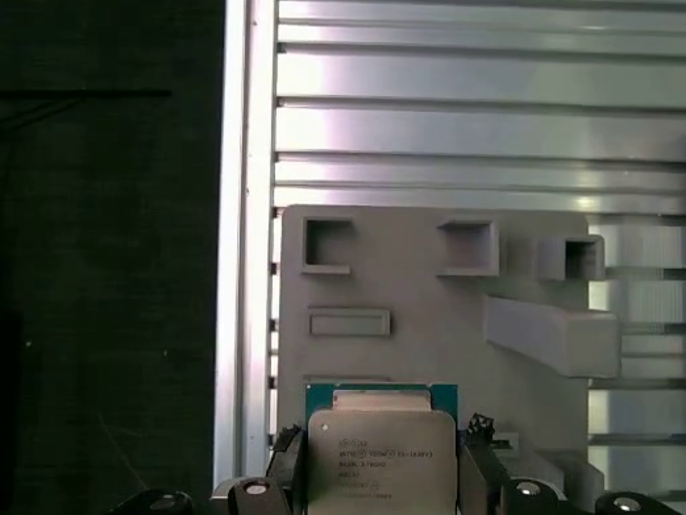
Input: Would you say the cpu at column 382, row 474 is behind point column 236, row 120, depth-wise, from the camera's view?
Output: No.
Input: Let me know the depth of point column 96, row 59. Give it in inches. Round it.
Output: About 47 inches.
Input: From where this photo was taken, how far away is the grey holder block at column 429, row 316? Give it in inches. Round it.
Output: About 14 inches.
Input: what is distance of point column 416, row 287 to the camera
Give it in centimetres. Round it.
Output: About 36 centimetres.
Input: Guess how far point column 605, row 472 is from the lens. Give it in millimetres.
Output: About 370 millimetres.
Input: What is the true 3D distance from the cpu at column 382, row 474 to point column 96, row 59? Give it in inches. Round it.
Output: About 51 inches.
